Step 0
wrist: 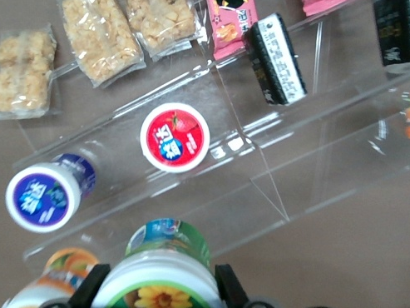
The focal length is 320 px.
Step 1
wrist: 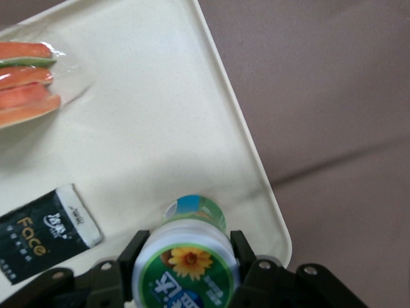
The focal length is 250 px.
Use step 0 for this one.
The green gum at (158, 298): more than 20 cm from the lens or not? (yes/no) No.
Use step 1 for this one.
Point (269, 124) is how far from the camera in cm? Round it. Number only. 20
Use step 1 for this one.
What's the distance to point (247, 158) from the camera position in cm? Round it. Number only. 21
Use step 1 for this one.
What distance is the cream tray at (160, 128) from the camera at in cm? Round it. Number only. 20
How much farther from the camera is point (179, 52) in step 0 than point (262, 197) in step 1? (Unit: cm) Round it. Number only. 19
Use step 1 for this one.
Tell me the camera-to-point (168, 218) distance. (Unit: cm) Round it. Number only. 15
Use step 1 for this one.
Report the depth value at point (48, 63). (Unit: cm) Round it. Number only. 19
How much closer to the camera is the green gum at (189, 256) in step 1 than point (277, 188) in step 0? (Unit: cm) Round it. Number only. 32
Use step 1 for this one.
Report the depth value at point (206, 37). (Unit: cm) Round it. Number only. 19
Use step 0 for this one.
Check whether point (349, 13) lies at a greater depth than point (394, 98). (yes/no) Yes.
